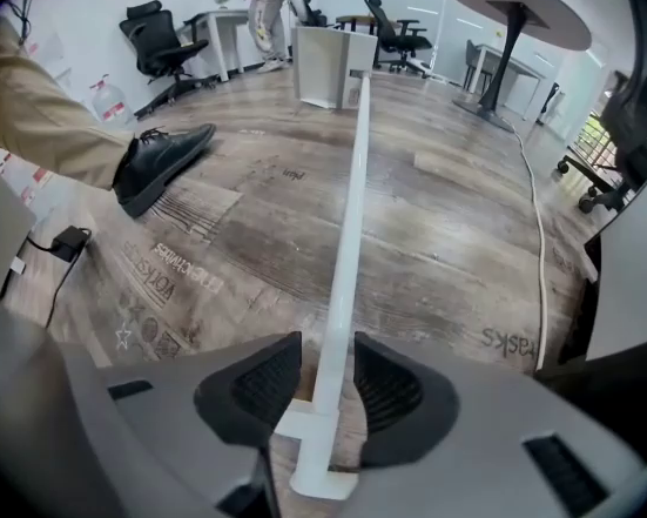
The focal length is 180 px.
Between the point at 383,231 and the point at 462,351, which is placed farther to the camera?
the point at 383,231

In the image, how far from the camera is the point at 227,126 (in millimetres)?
407

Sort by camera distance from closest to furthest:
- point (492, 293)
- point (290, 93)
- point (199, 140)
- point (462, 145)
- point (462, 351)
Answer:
point (462, 351) → point (492, 293) → point (199, 140) → point (462, 145) → point (290, 93)

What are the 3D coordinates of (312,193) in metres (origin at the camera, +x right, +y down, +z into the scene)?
(-0.016, -0.095, 0.247)

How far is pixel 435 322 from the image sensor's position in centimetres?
15.7

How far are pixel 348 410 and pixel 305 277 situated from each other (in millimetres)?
129

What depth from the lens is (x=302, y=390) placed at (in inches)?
5.44

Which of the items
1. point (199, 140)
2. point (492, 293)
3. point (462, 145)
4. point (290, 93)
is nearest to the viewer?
point (492, 293)

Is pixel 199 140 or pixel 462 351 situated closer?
pixel 462 351

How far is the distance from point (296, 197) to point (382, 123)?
14.52 inches

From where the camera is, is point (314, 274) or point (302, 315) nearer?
point (302, 315)

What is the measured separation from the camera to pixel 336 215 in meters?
0.226

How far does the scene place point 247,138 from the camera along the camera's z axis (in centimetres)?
35.2

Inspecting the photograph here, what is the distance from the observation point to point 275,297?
17.4 cm

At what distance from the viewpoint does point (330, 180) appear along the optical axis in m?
0.262

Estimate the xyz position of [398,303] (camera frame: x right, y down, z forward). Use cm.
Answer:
(7.5, 4.6, 16.9)

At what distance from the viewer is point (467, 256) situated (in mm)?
192

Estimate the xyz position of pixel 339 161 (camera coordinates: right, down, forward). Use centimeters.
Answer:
(2.9, -17.4, 28.9)

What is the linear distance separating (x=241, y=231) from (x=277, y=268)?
75 mm

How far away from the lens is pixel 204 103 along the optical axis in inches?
25.40

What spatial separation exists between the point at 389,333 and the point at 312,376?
7.9cm

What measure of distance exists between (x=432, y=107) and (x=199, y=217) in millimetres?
932

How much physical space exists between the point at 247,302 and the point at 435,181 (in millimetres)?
343
